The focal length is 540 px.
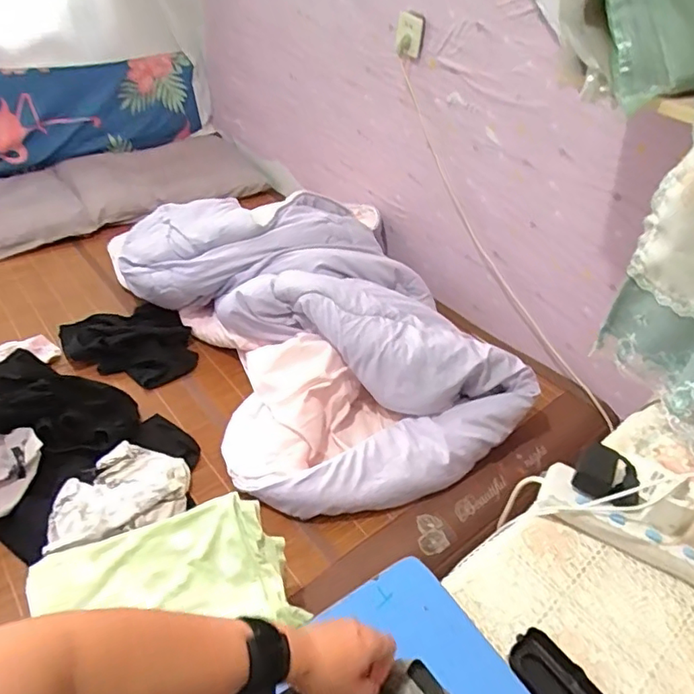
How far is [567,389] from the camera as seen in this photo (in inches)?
52.44

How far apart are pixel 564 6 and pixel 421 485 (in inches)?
32.78

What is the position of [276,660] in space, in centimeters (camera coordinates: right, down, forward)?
(-5.5, 24.3, 41.9)

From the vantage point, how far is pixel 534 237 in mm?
1335

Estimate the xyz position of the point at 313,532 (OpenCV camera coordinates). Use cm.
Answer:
(-6.3, 35.3, 102.6)

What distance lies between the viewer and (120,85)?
2.045 metres

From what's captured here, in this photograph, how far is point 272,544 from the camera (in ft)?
2.725

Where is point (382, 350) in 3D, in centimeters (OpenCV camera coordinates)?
(7.5, 0.6, 112.3)

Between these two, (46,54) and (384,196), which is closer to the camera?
(384,196)

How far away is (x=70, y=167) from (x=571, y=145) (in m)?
1.807

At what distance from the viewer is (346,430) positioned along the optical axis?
3.953 ft

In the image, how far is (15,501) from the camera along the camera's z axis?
1.001 metres

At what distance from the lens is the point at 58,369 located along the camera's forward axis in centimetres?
136.1

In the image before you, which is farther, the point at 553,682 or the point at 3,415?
the point at 3,415

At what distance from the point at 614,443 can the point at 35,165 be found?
221.9 cm

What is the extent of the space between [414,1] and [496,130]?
36.9cm

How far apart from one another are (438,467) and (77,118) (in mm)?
1870

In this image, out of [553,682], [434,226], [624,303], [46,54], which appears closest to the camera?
[553,682]

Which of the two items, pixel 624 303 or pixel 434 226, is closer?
pixel 624 303

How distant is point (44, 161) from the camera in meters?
2.068

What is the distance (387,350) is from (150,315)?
757mm

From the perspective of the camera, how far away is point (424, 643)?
1.849 ft

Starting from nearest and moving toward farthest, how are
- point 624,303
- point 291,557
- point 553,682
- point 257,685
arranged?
point 257,685 < point 553,682 < point 624,303 < point 291,557
